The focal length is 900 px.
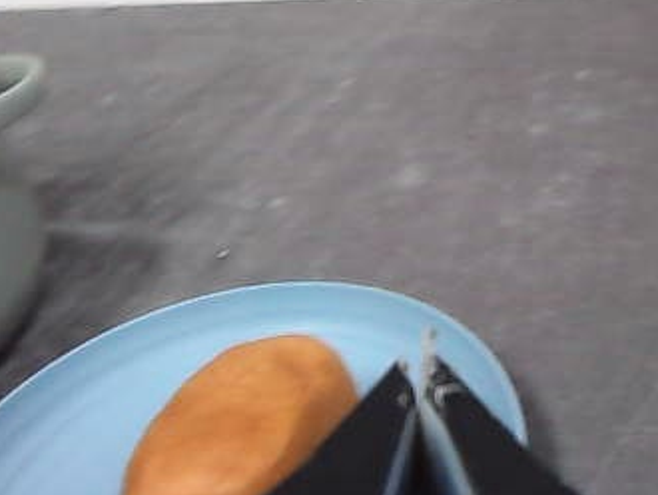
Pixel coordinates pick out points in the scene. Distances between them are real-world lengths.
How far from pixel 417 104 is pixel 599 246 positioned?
0.686 ft

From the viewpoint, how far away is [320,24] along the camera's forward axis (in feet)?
2.496

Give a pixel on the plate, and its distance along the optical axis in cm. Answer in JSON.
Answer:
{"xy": [48, 454], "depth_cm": 34.7}

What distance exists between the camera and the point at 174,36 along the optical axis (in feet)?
2.589

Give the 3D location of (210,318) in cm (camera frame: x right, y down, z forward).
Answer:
(-4.9, 3.0, 38.7)

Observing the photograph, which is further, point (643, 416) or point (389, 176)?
point (389, 176)

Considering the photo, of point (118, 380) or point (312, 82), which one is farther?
point (312, 82)

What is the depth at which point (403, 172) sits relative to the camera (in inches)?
20.01

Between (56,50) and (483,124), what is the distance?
0.432 m

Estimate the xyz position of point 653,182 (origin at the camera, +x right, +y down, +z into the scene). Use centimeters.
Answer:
(16.7, -3.3, 45.0)

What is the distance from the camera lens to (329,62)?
2.216 ft

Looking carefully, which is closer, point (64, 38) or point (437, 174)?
point (437, 174)

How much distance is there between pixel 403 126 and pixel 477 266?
169mm

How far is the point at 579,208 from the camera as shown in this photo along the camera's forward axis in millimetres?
442

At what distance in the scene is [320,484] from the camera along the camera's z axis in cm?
9.2

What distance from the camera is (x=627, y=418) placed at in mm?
318

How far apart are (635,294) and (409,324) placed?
0.333 feet

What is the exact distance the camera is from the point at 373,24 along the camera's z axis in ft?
2.423

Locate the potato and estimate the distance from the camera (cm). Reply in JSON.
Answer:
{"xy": [236, 440], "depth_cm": 26.5}
